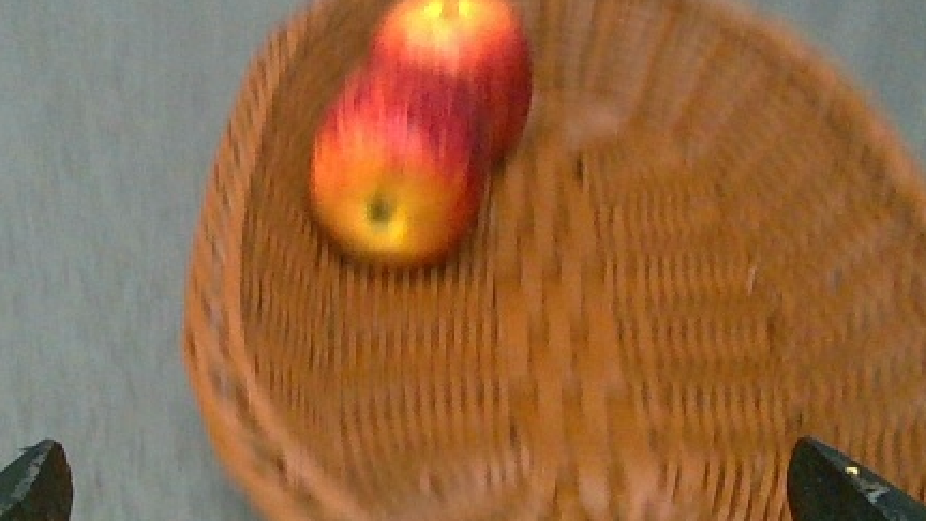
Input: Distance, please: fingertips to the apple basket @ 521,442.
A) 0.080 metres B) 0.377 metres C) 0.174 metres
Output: C
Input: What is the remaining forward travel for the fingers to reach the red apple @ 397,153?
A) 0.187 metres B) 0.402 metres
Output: A
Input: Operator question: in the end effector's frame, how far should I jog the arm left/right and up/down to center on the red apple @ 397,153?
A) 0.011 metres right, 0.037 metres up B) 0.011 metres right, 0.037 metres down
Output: B
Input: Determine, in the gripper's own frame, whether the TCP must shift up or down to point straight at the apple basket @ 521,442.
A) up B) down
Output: B
